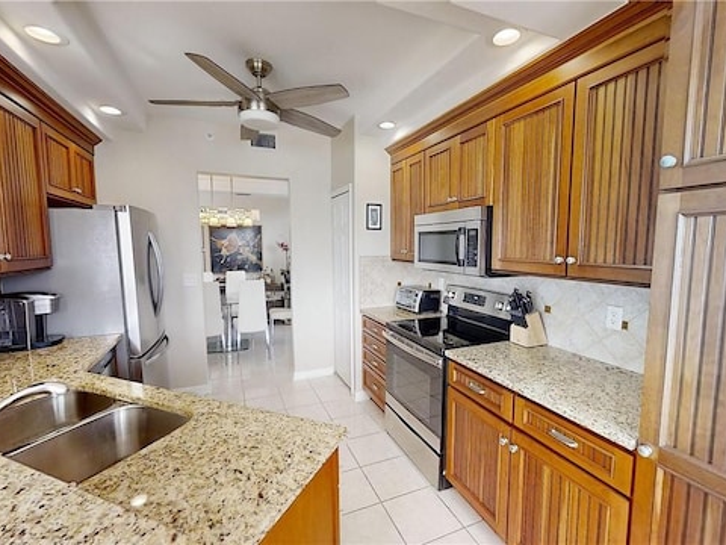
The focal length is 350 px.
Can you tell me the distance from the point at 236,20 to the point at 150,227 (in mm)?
1780

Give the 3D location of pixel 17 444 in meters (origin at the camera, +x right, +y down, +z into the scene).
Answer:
(-1.43, 0.71, 1.51)

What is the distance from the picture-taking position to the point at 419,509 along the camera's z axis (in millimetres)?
2025

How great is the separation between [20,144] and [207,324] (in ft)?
9.79

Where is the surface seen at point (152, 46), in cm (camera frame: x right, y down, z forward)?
(-124, -134, 213)

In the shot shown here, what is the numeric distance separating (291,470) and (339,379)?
10.1 ft

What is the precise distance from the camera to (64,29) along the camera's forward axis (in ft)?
5.54

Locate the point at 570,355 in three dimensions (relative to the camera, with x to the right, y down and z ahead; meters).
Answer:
(1.13, 0.45, 1.88)

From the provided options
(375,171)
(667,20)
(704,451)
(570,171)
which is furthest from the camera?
(375,171)

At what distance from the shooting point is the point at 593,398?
137 centimetres

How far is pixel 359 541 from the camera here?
182 cm

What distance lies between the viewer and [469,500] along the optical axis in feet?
6.20

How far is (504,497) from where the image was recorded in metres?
1.64

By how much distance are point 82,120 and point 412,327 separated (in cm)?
282

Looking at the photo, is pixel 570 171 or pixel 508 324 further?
pixel 508 324

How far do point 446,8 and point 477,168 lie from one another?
0.91m

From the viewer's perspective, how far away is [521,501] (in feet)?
5.08

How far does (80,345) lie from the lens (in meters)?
2.16

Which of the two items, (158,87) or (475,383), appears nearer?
(475,383)

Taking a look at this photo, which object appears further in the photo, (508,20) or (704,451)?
(508,20)

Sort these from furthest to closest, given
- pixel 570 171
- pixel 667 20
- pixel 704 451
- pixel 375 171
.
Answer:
1. pixel 375 171
2. pixel 570 171
3. pixel 667 20
4. pixel 704 451

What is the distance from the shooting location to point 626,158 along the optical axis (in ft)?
4.44

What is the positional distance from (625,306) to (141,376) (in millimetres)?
2957
